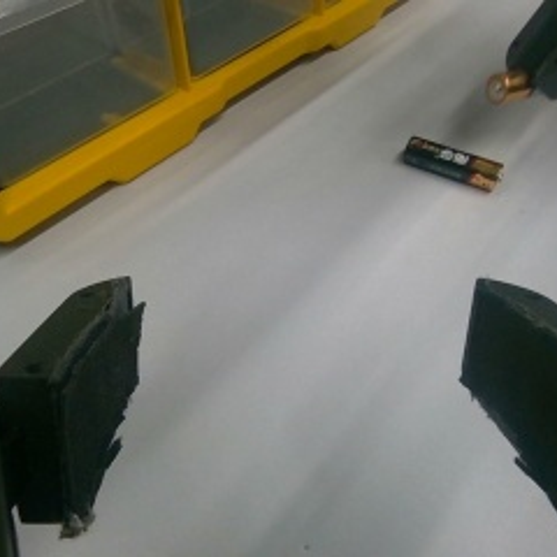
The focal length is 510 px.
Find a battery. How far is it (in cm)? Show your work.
Location: (458, 165)
Opposite edges: (407, 148), (500, 179)
Span in pixels = sqrt((500 - 407)^2 + (179 - 148)^2) = 98 px
True span ≈ 4.9 cm
Distance from the camera = focal length * true span / span in pixels = 510 * 4.9 / 98 = 25.5 cm
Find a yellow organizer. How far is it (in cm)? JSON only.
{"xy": [24, 98], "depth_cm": 21.4}
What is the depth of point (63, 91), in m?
0.228
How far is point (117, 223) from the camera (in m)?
0.255
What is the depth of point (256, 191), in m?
0.266
